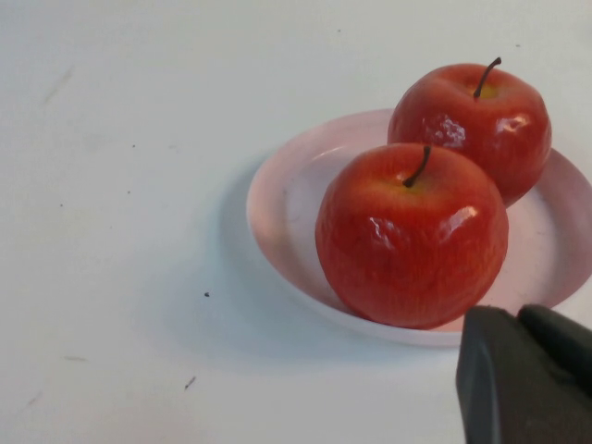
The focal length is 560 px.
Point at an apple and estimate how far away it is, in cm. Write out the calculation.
Pixel: (412, 224)
Edges: (317, 220), (506, 250)
Apparent size = sqrt((506 - 317)^2 + (250 - 220)^2) = 191 px
Physical size ≈ 7.9 cm
Depth = focal length * physical size / apparent size = 560 * 7.9 / 191 = 23.2 cm
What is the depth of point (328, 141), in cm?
36.5
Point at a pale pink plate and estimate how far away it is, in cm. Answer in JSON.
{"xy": [548, 264], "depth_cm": 29.1}
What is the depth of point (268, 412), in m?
0.237
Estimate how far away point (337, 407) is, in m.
0.237
